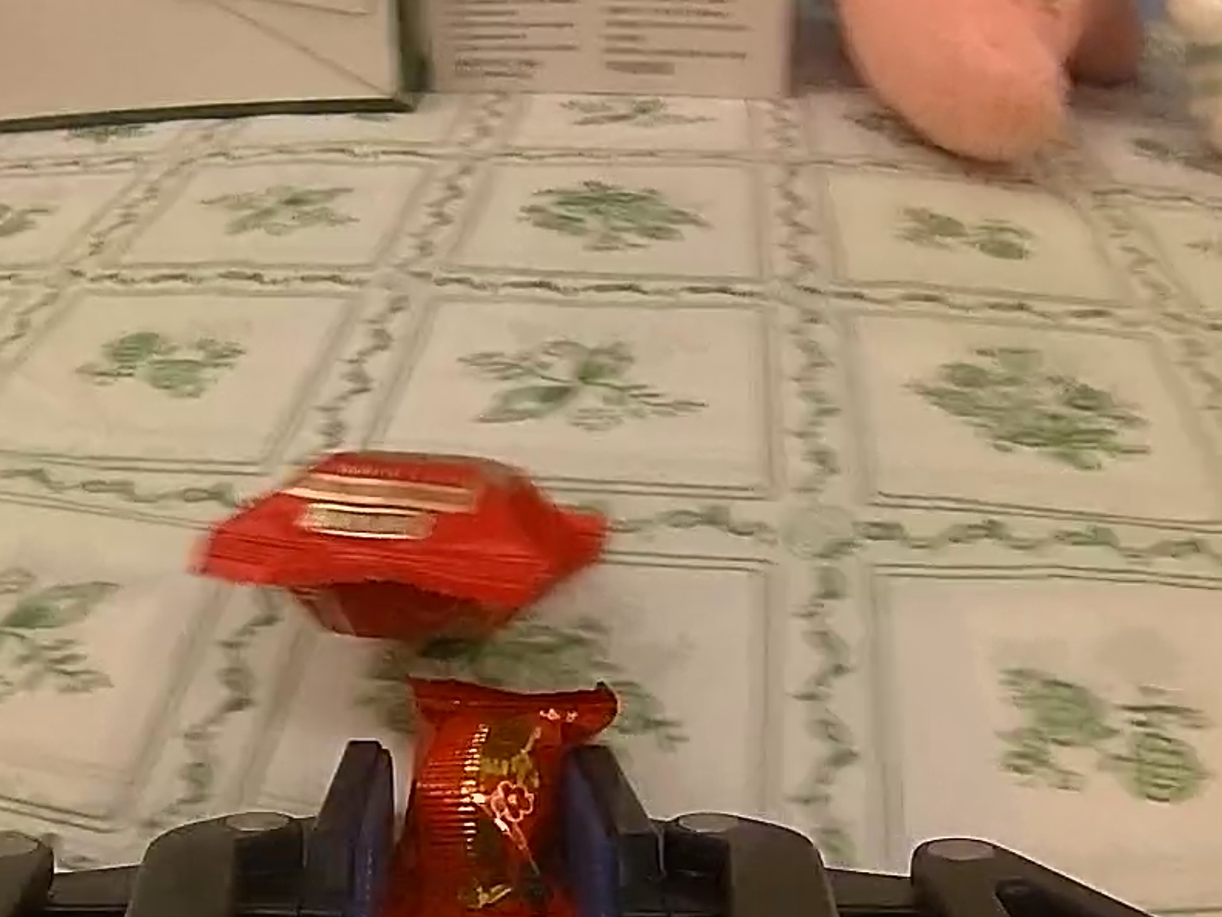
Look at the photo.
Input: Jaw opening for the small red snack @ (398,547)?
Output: 28 millimeters
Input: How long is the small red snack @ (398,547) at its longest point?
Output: 59 millimeters
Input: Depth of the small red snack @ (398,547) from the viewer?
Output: 168 millimeters
